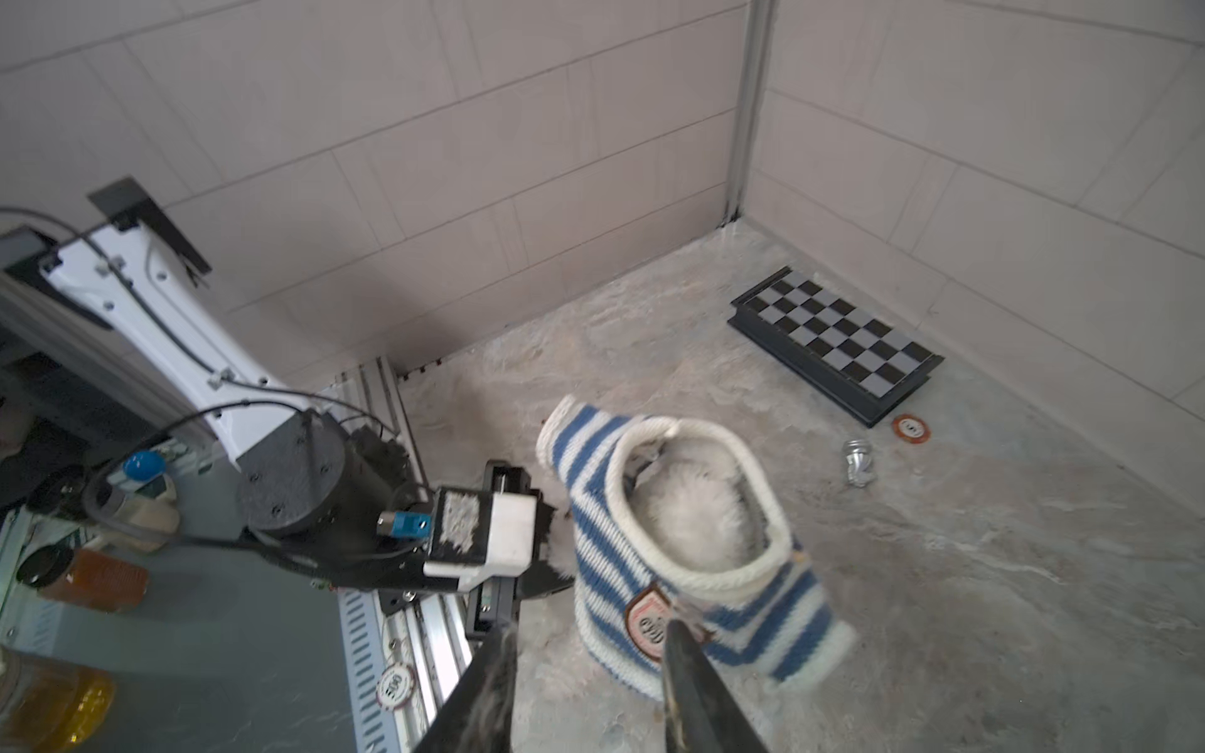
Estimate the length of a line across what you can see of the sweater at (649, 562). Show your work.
Physical span ~ 11.5 cm
Edge pixels: (574, 605), (772, 494)
Span in pixels = sqrt((772 - 574)**2 + (605 - 494)**2) = 227 px
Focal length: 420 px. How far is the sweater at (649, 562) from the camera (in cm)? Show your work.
Depth = focal length * physical span / span in pixels = 420 * 11.5 / 227 = 21.3 cm
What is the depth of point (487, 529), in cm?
18.8
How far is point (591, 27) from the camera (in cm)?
57.6
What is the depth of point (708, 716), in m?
0.066
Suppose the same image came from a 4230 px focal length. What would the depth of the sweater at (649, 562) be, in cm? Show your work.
Depth = focal length * physical span / span in pixels = 4230 * 11.5 / 227 = 214.3 cm
